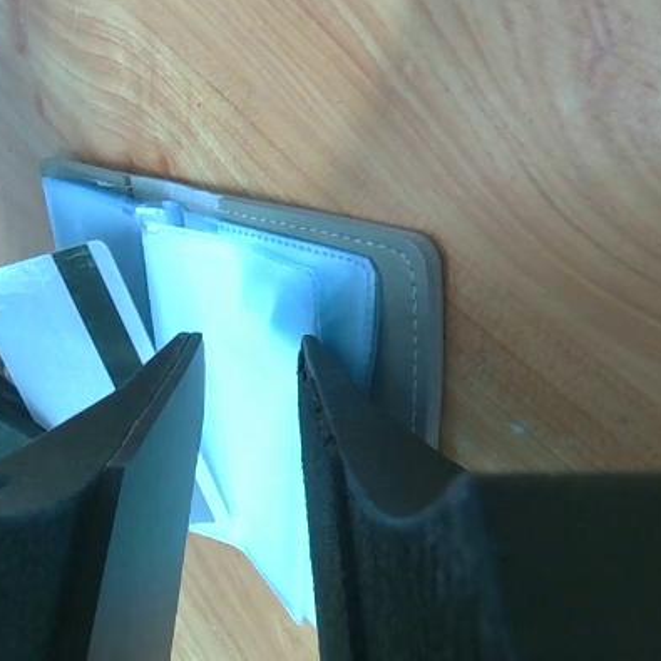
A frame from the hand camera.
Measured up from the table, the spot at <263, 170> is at 0 centimetres.
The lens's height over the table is 9 centimetres.
